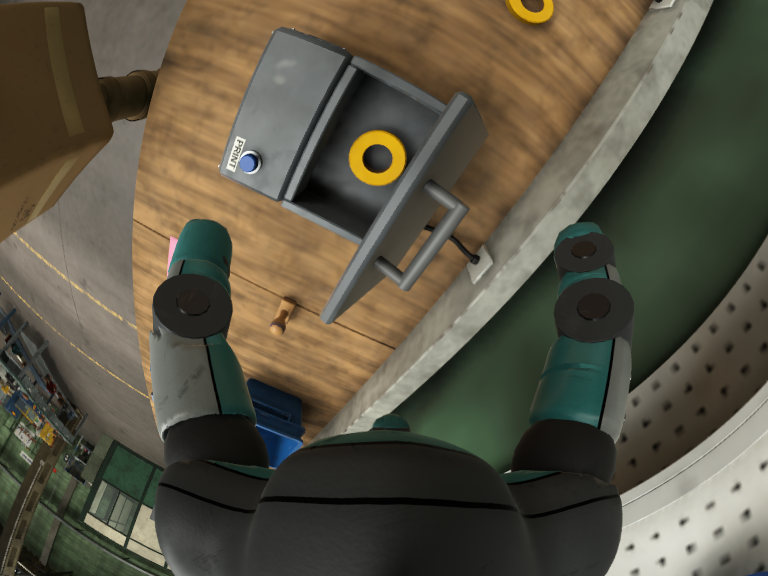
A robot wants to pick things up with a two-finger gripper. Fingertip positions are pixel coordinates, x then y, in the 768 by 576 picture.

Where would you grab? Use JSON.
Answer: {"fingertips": [[269, 314], [292, 326]]}

